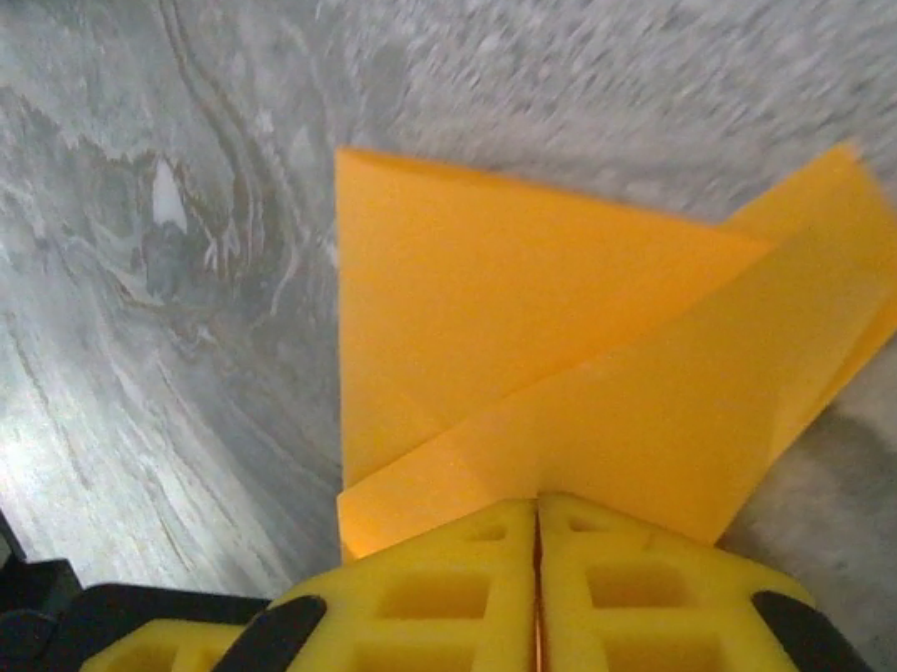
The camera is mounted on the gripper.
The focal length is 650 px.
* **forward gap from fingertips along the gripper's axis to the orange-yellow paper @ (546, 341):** 0.5 centimetres.
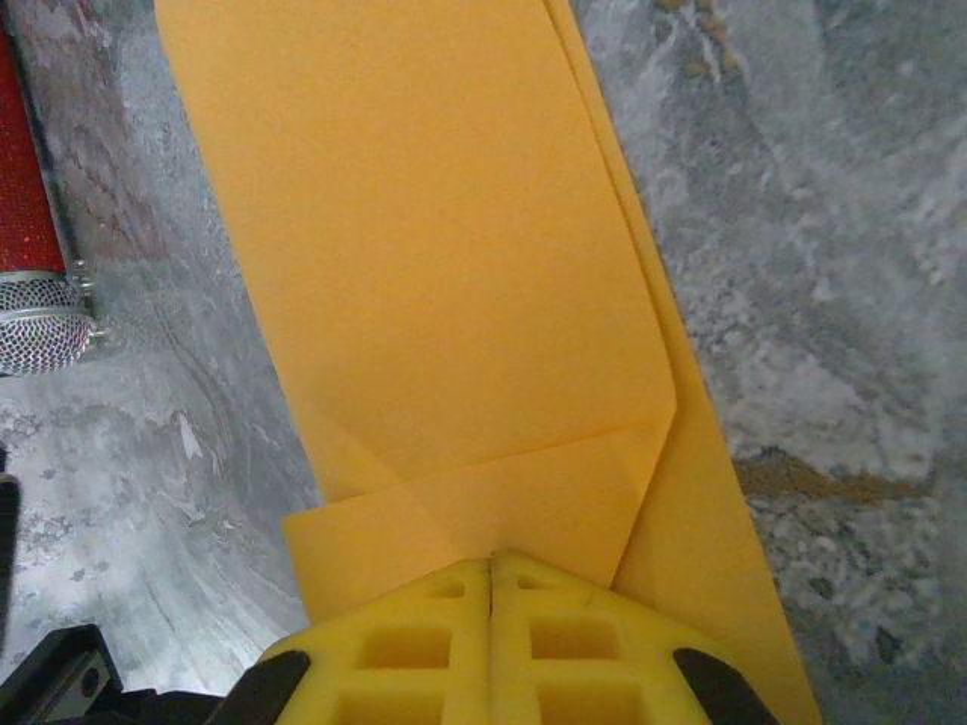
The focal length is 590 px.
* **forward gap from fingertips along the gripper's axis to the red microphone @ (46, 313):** 19.3 centimetres.
